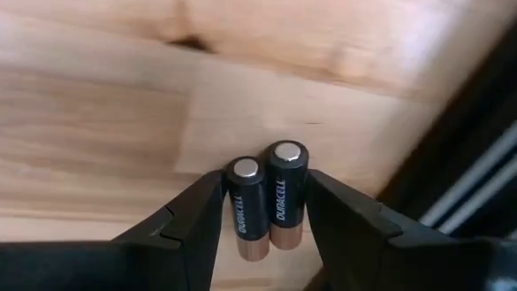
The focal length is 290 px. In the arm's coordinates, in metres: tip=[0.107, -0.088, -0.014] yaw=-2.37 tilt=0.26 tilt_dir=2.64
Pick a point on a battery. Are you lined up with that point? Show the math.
Battery: at (245, 175)
Going straight down, the gripper lands at: (266, 182)
Error right in the picture ≈ -0.009 m
Error up in the picture ≈ 0.011 m
Picture right, in the arm's axes = (cos(yaw), sin(yaw)) = (cos(-2.37), sin(-2.37)) = (-0.717, -0.697)
Picture up, in the arm's axes = (-sin(yaw), cos(yaw)) = (0.697, -0.717)
Move = error right × picture right + error up × picture up = -0.009 × (-0.717, -0.697) + 0.011 × (0.697, -0.717) = (0.014, -0.002) m
Goal = tip + move = (0.107, -0.088) + (0.014, -0.002) = (0.121, -0.090) m
Distance to move = √(0.014² + (-0.002)²) = 0.014 m
Lined up (within 0.02 m)? 0.014 < 0.02, so yes
